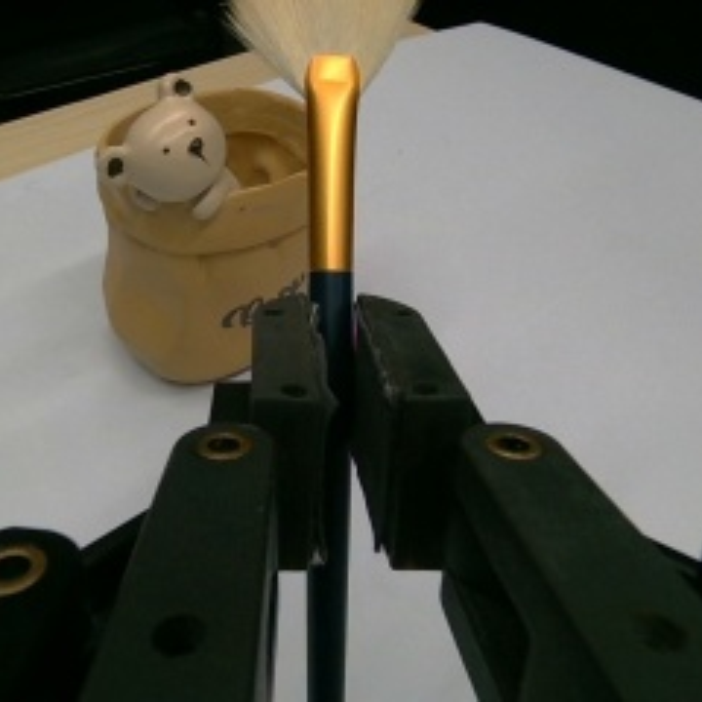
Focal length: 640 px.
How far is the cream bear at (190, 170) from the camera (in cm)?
16.8
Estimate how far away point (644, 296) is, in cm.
27.4
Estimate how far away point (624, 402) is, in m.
0.23
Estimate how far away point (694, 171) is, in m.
0.35
